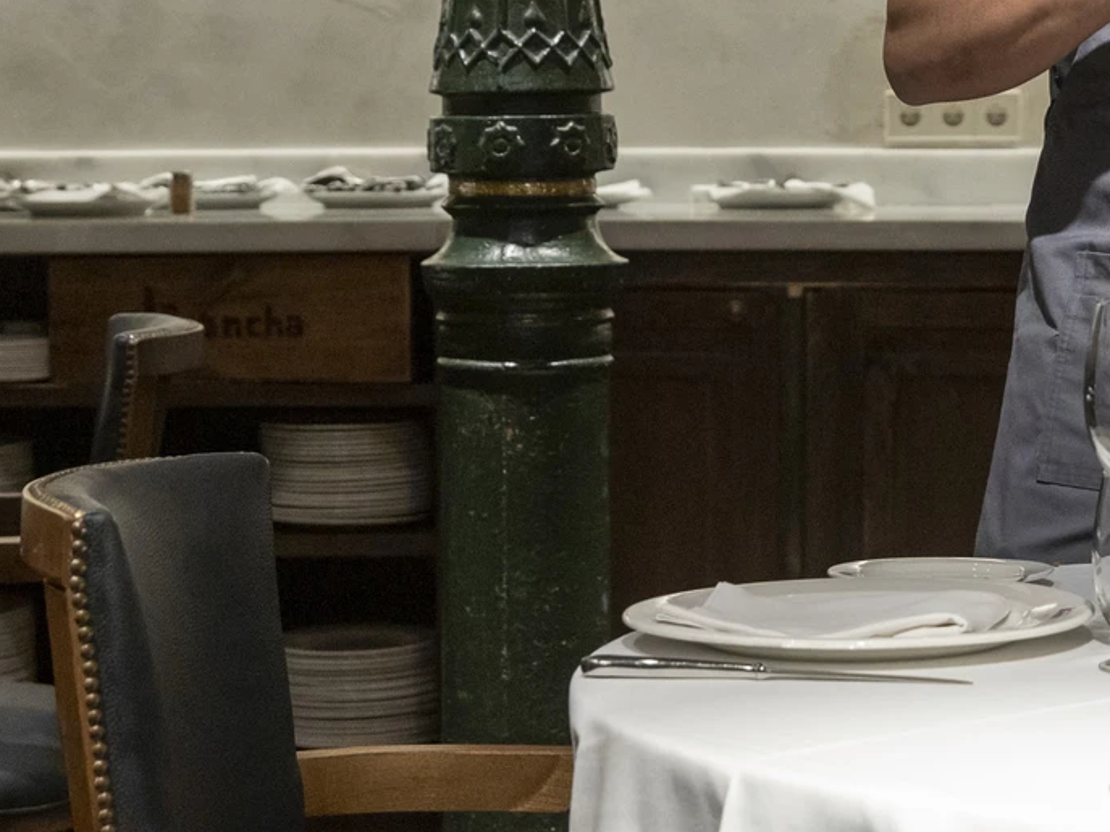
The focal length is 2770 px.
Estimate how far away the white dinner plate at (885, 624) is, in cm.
152.4
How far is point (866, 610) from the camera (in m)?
1.58
